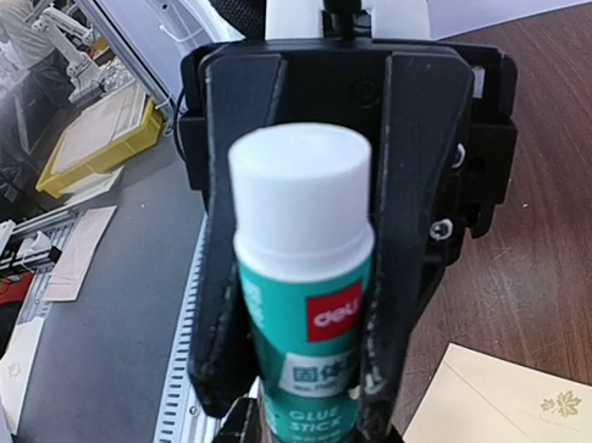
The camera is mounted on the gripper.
To nudge the gold maple-leaf seal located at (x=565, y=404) with the gripper, which way should the gripper head, left or right, from the camera's view?

right

To approach the gold maple-leaf seal from its side facing toward the gripper, should you come in from the left or right, in the camera's view?

left

